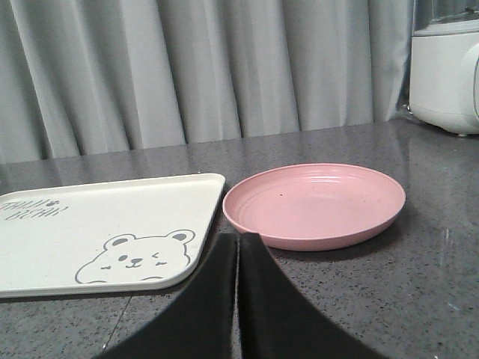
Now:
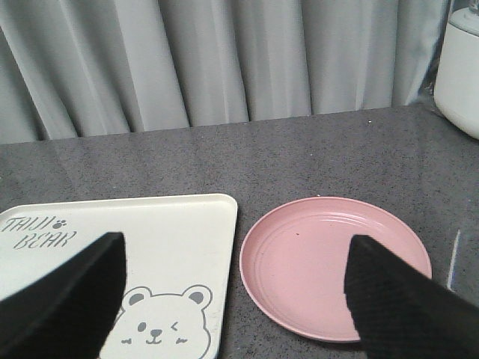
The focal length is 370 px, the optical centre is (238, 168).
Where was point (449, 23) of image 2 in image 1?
[413, 36]
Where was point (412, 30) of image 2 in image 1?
[384, 53]
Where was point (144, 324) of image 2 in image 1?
[125, 256]
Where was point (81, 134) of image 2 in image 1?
[83, 153]
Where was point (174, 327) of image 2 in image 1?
[154, 256]
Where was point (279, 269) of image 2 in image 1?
[262, 215]
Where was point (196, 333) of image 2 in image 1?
[176, 258]
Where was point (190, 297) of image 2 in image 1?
[173, 237]
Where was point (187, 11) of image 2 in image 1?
[187, 38]
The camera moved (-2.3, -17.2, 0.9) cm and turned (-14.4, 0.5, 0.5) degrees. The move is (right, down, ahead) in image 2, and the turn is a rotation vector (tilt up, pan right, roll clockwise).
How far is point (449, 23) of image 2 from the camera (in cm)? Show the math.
Same point in image 1: (413, 36)
Lens distortion: small
With the camera's turn undone = (413, 36) rotated by (14.4, -0.5, -0.5) degrees = (431, -83)
Disparity in y = -83 - 23 = -106 px
Pixels from centre = -83 - 168 = -251 px
Depth = (focal length · move down - pixels from centre · move ahead) / disparity = (370 · (-17.2) - (-251) · 0.9) / (-106) = (-6364 - (-225.9)) / (-106) = -6138.1 / (-106) = 57.9 cm
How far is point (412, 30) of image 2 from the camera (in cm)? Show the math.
Same point in image 1: (384, 53)
Lens distortion: small
With the camera's turn undone = (384, 53) rotated by (14.4, -0.5, -0.5) degrees = (396, -61)
Disparity in y = -61 - 30 = -91 px
Pixels from centre = -61 - 168 = -229 px
Depth = (focal length · move down - pixels from centre · move ahead) / disparity = (370 · (-17.2) - (-229) · 0.9) / (-91) = (-6364 - (-206.1)) / (-91) = -6157.9 / (-91) = 67.7 cm
